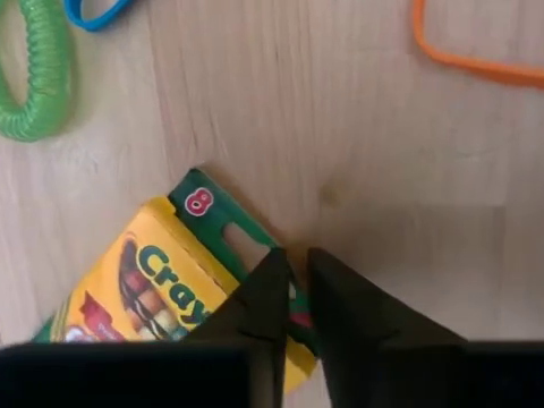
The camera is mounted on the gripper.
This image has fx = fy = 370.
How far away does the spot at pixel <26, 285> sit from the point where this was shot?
I'd estimate 0.141 meters.
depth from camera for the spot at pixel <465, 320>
0.099 meters or so.
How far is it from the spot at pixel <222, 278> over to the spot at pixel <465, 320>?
About 0.067 meters, straight-line.
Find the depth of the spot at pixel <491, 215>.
Maybe 0.091 meters.
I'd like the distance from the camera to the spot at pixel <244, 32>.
It's about 0.095 meters away.
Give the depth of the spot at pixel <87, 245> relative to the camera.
The camera is 0.127 meters from the spot at pixel <87, 245>.
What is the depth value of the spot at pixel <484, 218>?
Looks like 0.092 meters.
